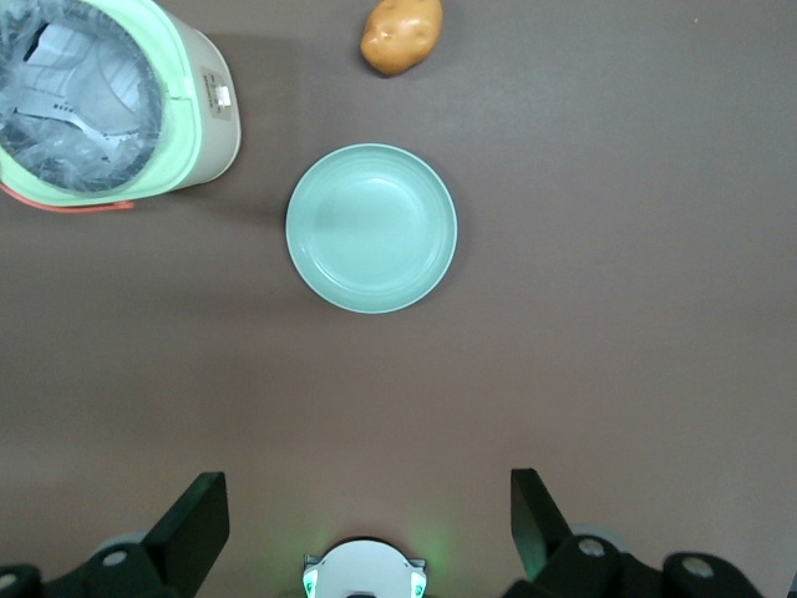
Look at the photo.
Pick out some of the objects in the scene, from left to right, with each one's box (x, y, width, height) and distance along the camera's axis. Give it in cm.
1. white green trash bin: [0, 0, 242, 212]; 36.1 cm
2. turquoise plate: [286, 145, 171, 169]; 57.0 cm
3. potato: [360, 0, 83, 76]; 46.6 cm

